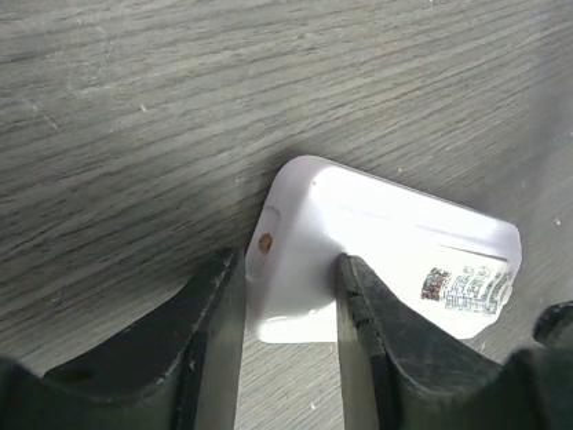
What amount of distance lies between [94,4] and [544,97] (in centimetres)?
20.1

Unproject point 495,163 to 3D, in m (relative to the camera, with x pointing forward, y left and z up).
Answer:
(0.236, -0.084, 0.021)

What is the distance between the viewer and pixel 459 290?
0.199 m

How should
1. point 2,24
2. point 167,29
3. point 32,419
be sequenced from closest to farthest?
point 32,419, point 2,24, point 167,29

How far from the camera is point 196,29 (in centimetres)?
12.2

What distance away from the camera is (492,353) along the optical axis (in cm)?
30.9

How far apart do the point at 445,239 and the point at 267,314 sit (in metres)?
0.067

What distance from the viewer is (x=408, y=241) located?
173 millimetres

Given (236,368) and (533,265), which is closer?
(236,368)

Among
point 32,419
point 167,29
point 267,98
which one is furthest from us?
point 267,98

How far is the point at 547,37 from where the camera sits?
22.9 cm

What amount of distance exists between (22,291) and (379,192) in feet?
0.301

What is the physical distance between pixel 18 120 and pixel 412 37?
4.45 inches

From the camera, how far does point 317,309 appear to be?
6.28 inches

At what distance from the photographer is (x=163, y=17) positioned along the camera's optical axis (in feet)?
0.381

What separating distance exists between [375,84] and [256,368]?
0.089 metres

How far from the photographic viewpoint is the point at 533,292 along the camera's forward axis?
321 millimetres

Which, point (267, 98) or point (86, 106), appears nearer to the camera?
point (86, 106)

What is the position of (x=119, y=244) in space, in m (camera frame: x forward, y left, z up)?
(0.129, 0.036, -0.006)

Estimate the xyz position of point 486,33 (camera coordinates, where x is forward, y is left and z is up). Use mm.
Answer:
(198, -68, 62)

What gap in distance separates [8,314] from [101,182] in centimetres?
3.1

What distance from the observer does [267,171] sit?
15.1 cm

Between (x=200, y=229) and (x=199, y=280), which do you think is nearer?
(x=199, y=280)
